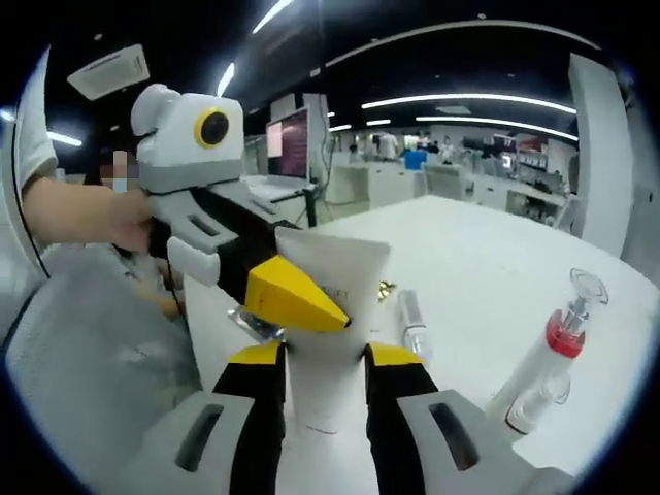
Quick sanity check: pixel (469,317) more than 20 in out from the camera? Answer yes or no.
No

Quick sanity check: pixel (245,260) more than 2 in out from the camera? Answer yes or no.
Yes

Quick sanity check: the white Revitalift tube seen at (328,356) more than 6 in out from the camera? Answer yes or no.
No

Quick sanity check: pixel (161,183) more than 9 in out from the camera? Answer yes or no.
No

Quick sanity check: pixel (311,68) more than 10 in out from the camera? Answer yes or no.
Yes

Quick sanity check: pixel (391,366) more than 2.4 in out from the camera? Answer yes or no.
Yes

